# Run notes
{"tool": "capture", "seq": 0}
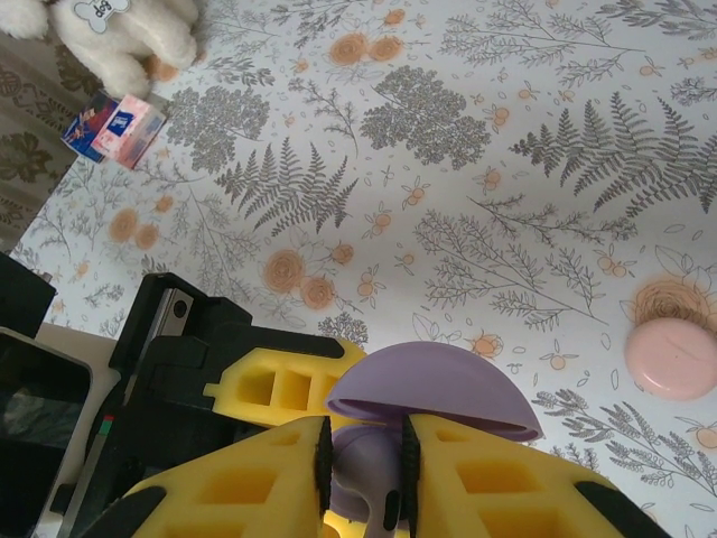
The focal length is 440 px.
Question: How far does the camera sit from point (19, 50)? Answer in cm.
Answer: about 50.8 centimeters

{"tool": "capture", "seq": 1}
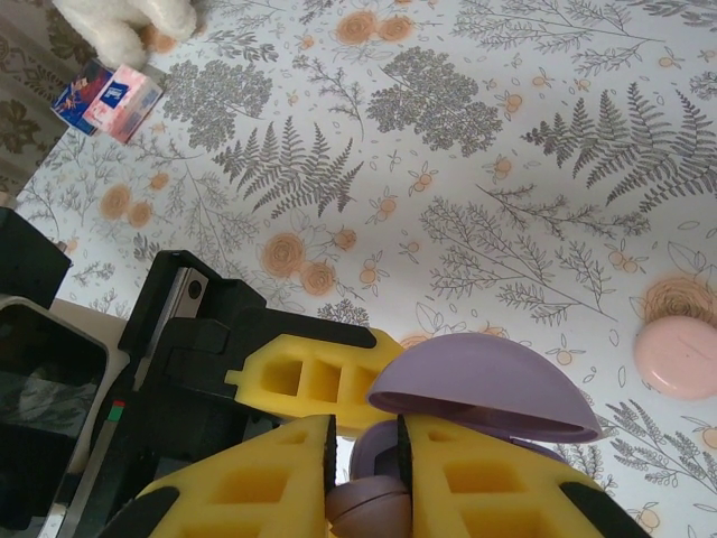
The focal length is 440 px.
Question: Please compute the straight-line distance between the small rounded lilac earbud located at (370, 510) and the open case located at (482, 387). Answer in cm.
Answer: about 3.0 centimeters

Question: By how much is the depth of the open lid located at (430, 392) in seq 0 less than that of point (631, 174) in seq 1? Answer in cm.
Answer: 21.9 centimeters

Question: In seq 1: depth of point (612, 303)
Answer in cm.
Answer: about 29.0 centimeters

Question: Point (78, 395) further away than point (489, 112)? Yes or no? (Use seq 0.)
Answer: no

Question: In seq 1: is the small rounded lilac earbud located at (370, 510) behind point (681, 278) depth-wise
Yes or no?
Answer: no

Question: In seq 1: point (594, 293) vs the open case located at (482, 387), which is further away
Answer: point (594, 293)

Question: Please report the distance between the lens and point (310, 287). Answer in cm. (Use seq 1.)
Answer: about 36.0 centimeters

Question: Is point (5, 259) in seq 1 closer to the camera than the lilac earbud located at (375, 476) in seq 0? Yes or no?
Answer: no

